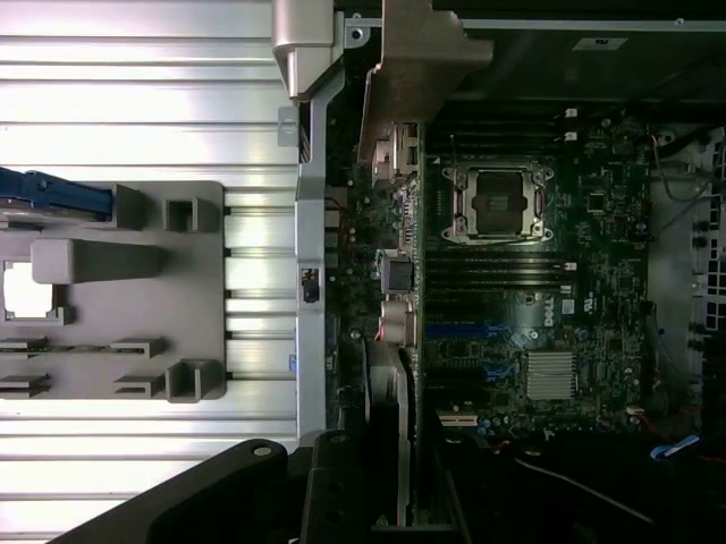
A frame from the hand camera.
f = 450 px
<question>Depth to the spot at pixel (352, 206), please.</question>
<answer>406 millimeters</answer>
<question>Which is farther away in this picture, the spot at pixel (672, 31) or the spot at pixel (77, 88)?</question>
<answer>the spot at pixel (77, 88)</answer>
<question>Checking: how far is the spot at pixel (77, 88) from the spot at pixel (106, 304)?</question>
<answer>207 millimeters</answer>
<question>Which is the far one, the spot at pixel (314, 288) or the spot at pixel (106, 304)?</question>
<answer>the spot at pixel (106, 304)</answer>
<question>How far into the scene is the spot at pixel (481, 289), counting from the camera?</question>
<answer>410 millimeters</answer>
<question>what is distance of the spot at pixel (416, 384) to the camera</question>
<answer>127 millimeters</answer>
